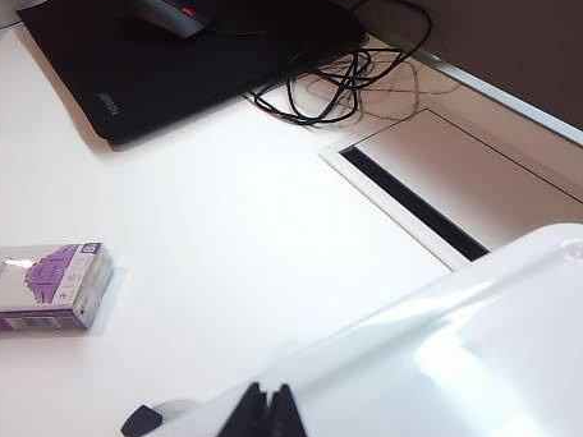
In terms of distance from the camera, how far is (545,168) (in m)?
0.42

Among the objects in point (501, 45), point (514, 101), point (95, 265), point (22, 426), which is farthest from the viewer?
point (514, 101)

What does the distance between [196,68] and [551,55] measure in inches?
12.65

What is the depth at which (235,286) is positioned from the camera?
382mm

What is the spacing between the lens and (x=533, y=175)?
41.3 cm

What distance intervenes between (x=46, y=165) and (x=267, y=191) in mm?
207

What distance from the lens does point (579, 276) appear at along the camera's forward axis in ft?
0.52

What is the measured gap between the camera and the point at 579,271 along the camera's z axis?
15.8cm

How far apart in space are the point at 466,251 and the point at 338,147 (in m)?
0.15

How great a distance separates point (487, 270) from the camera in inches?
6.38

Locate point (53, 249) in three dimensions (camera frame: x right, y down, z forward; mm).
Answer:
(-154, 20, 391)

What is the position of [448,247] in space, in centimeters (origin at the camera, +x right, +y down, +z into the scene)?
(10.2, 1.9, 37.7)

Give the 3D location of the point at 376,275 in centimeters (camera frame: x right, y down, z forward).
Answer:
(5.4, 3.6, 37.0)

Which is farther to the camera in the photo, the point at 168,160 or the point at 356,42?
the point at 356,42

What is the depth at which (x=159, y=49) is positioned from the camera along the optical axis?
597 millimetres

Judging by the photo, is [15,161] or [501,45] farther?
[15,161]

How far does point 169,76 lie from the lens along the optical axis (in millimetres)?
555

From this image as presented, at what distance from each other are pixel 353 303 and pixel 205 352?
9.2 cm

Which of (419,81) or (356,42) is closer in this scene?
(419,81)

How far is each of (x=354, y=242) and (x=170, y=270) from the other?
12.6 cm

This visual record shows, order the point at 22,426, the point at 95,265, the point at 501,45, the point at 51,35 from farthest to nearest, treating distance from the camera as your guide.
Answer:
the point at 51,35
the point at 501,45
the point at 95,265
the point at 22,426

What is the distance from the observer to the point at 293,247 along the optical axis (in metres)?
0.40

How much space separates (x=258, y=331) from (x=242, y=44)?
1.110 ft
